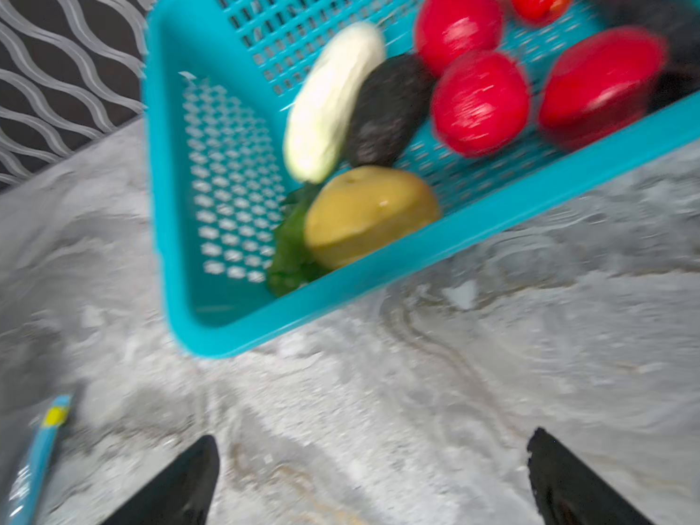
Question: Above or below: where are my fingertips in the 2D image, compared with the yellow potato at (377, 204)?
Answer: below

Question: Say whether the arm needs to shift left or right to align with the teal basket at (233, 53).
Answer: left

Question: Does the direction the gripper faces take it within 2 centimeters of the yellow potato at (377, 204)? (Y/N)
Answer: N

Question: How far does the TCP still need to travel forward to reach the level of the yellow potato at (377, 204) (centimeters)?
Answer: 12.0 centimeters

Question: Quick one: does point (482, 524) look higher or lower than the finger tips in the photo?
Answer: lower

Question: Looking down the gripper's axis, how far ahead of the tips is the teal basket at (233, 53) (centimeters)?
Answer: 24.2 centimeters

